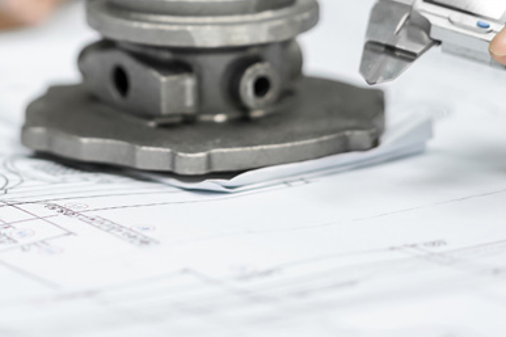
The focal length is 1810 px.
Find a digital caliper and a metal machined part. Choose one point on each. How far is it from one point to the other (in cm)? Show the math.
Digital caliper: at (455, 28), depth: about 65.8 cm
Metal machined part: at (201, 76), depth: about 68.3 cm
Gap in the image plane: about 9.4 cm
Depth gap = 68.3 - 65.8 = 2.5 cm
Distance = sqrt(gap in the image plane^2 + depth gap^2) = sqrt(9.4^2 + 2.5^2) = 9.7 cm
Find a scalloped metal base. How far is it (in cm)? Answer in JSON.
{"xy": [207, 140], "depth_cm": 67.2}
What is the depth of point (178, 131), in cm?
68.1
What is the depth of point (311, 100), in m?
0.71
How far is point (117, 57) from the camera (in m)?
0.69
